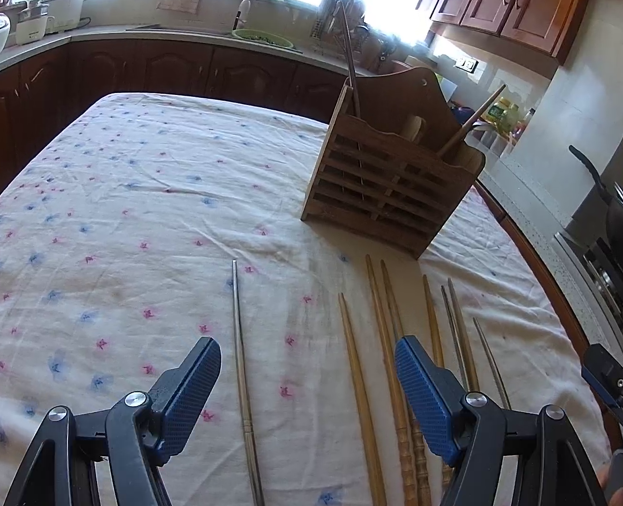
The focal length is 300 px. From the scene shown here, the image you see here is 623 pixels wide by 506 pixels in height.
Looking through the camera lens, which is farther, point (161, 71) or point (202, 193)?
point (161, 71)

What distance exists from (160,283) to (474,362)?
27.9cm

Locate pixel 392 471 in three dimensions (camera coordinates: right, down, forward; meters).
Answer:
(0.053, 0.139, 0.148)

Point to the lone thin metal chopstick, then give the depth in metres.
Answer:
(244, 394), 0.159 metres

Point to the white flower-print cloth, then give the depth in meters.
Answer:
(93, 216), 0.208 meters

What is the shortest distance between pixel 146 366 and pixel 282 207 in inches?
8.06

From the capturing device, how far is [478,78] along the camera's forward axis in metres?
1.215

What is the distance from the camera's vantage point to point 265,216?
0.931 ft

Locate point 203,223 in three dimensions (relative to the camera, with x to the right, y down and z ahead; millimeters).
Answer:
(-94, -26, 248)

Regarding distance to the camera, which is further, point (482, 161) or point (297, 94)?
point (297, 94)

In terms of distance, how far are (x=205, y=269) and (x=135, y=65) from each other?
1261 mm

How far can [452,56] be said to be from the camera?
4.626 feet

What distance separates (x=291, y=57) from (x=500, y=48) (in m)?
0.989

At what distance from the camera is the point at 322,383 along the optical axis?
0.596 ft

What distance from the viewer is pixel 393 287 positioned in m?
0.272

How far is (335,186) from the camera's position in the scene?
0.278 metres

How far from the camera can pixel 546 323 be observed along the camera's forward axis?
0.332 m

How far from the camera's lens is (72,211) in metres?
0.202

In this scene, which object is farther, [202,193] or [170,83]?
[170,83]
